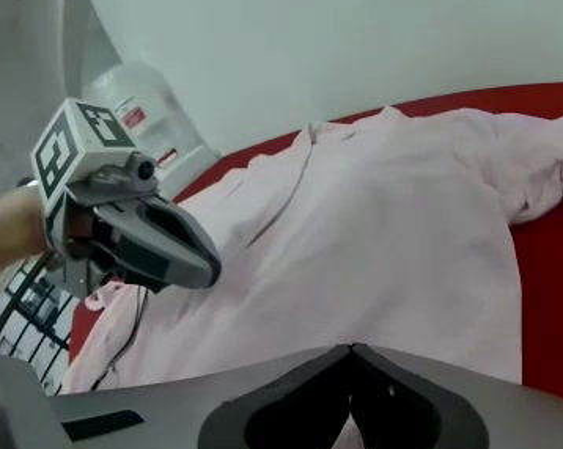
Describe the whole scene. A pale pink piece of fabric that looks like a garment is spread over a red surface next to a plain light wall. A hand-held grey gripper with a cube on it reaches in from the left, and another gripper shows along the bottom edge. A large clear plastic container and some dark bars are in the background at the left.
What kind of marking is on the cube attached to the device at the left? Black and white square marker patterns
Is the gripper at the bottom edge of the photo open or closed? It looks closed or nearly closed, with its dark fingertips meeting in the middle.
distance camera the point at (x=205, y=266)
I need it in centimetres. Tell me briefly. Roughly 18.7 centimeters from the viewpoint.
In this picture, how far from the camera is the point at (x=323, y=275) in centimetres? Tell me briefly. 17.8 centimeters or so.
